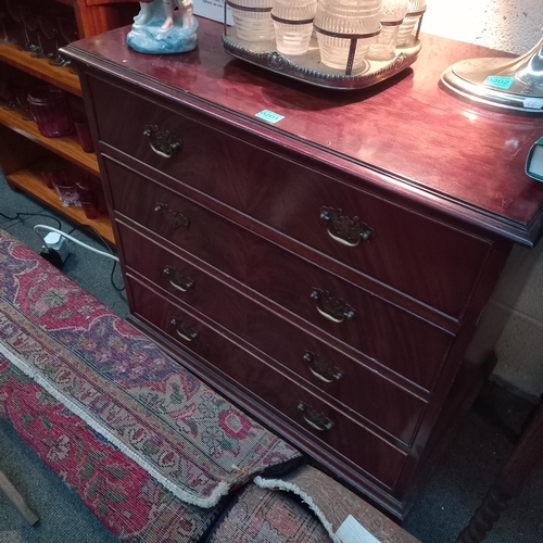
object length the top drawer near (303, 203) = 67 centimeters
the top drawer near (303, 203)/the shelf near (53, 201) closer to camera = the top drawer
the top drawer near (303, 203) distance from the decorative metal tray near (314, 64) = 24 centimeters
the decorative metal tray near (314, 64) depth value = 130 centimeters
